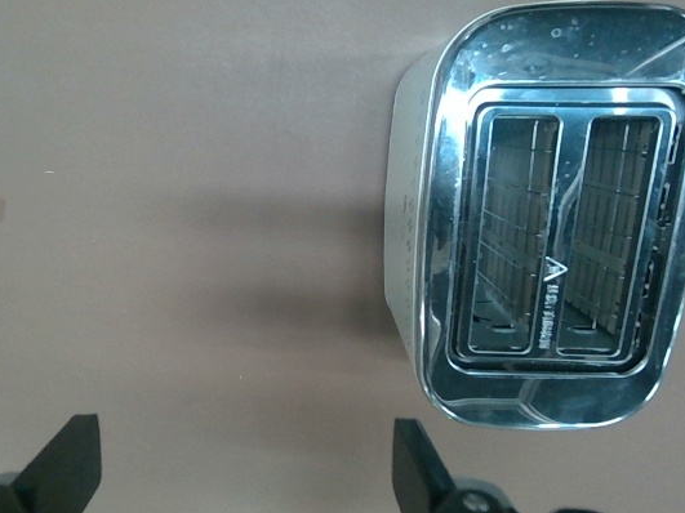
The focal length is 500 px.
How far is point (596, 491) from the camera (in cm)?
52.1
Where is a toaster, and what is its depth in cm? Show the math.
Location: (552, 214)
Edges: (539, 3), (539, 428)
Size in pixels = 428 − 3 = 425 px
Physical size ≈ 24.7 cm
Depth = focal length × physical size / size in pixels = 500 × 24.7 / 425 = 29.1 cm
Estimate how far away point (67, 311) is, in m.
0.51
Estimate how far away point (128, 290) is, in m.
0.50
